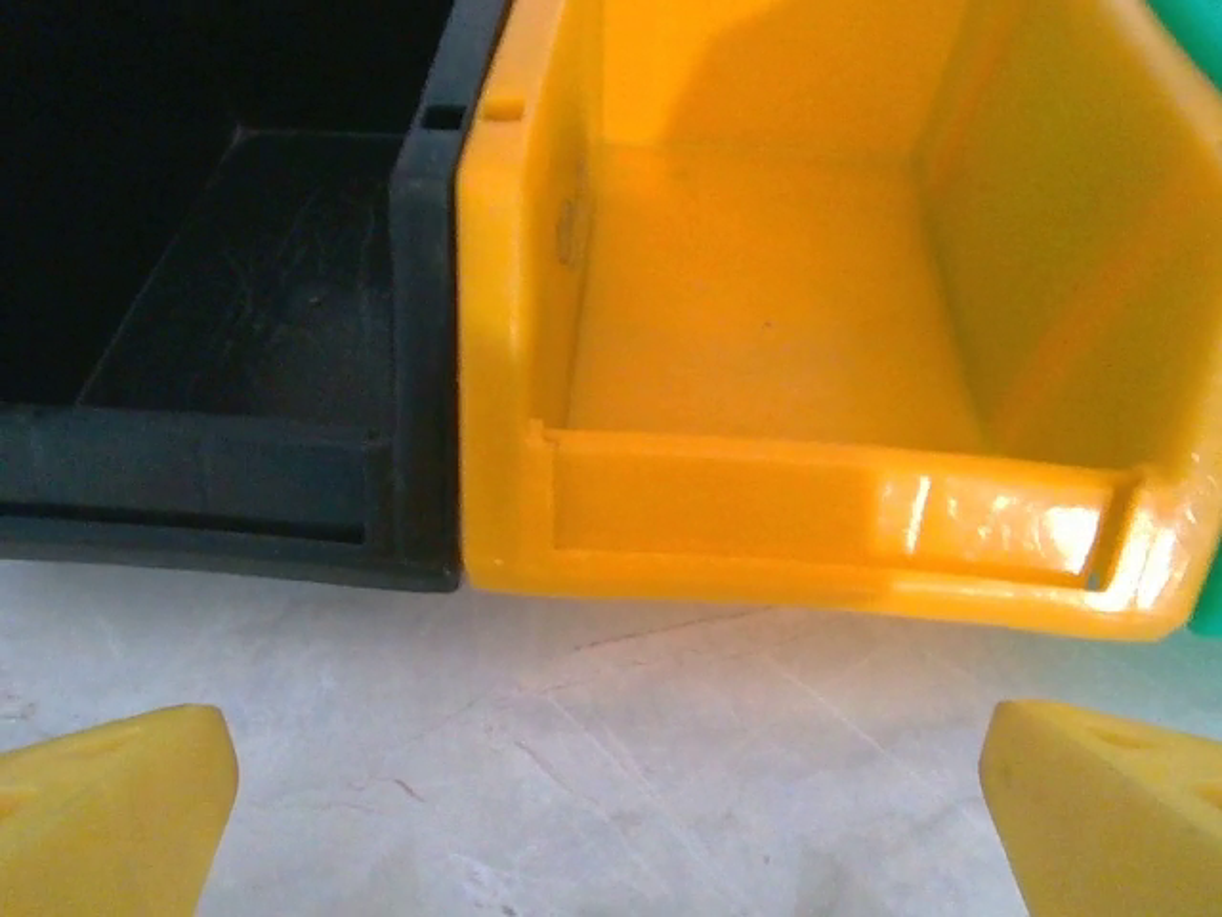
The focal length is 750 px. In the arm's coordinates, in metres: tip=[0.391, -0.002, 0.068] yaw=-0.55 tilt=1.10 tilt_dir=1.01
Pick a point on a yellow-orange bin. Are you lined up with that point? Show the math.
Yellow-orange bin: at (842, 287)
Spot straight below the gripper: (600, 828)
Offset right in the picture ≈ 0.069 m
Offset up in the picture ≈ 0.136 m
Picture right, in the arm's axes = (cos(yaw), sin(yaw)) = (cos(-0.55), sin(-0.55)) = (0.853, -0.523)
Picture up, in the arm's axes = (-sin(yaw), cos(yaw)) = (0.523, 0.853)
Move = offset right × picture right + offset up × picture up = 0.069 × (0.853, -0.523) + 0.136 × (0.523, 0.853) = (0.130, 0.080) m
Target = tip + move = (0.391, -0.002) + (0.130, 0.080) = (0.521, 0.078) m
Length of the move = √(0.130² + 0.080²) = 0.153 m
Lined up (within 0.02 m)? 0.153 ≥ 0.02, so no
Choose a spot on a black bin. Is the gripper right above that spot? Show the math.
Black bin: at (226, 170)
Spot straight below the gripper: (600, 828)
Offset right in the picture ≈ -0.119 m
Offset up in the picture ≈ 0.192 m
Picture right, in the arm's axes = (cos(yaw), sin(yaw)) = (cos(-0.55), sin(-0.55)) = (0.853, -0.523)
Picture up, in the arm's axes = (-sin(yaw), cos(yaw)) = (0.523, 0.853)
Move = offset right × picture right + offset up × picture up = -0.119 × (0.853, -0.523) + 0.192 × (0.523, 0.853) = (-0.001, 0.226) m
Target = tip + move = (0.391, -0.002) + (-0.001, 0.226) = (0.390, 0.224) m
Length of the move = √((-0.001)² + 0.226²) = 0.226 m
Lined up (within 0.02 m)? 0.226 ≥ 0.02, so no
